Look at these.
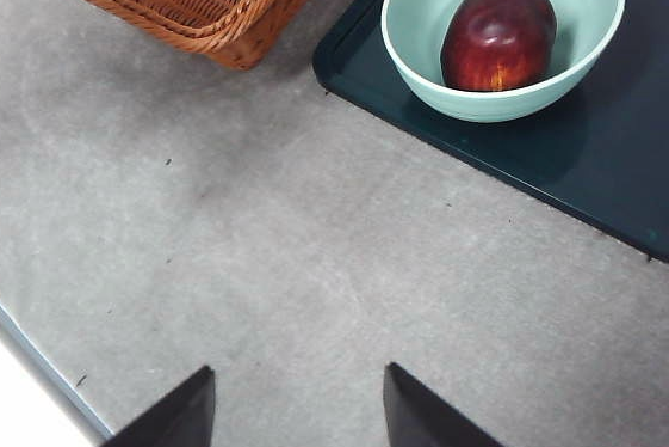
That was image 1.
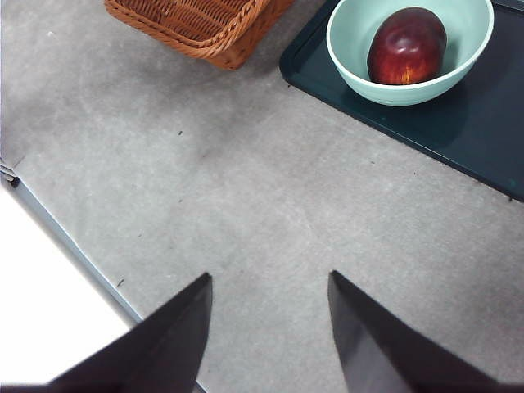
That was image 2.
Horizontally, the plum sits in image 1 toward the right.
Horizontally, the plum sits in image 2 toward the right.
